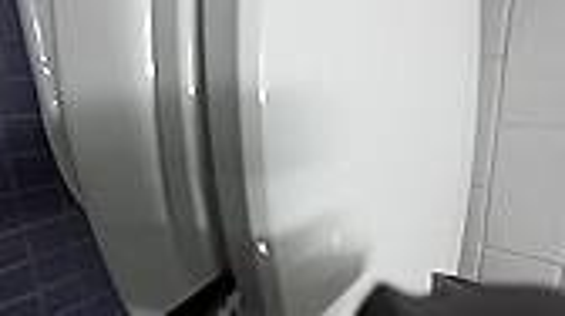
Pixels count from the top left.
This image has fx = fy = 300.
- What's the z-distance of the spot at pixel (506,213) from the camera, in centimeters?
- About 37.9 cm.
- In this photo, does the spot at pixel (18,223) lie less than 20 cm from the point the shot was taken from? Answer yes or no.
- No.
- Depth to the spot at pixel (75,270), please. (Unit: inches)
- About 18.9 in.
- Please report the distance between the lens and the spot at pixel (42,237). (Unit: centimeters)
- About 44.0 cm.
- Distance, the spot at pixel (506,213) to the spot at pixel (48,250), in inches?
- About 25.1 in.
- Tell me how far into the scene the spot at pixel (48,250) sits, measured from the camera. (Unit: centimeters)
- About 44.9 cm.
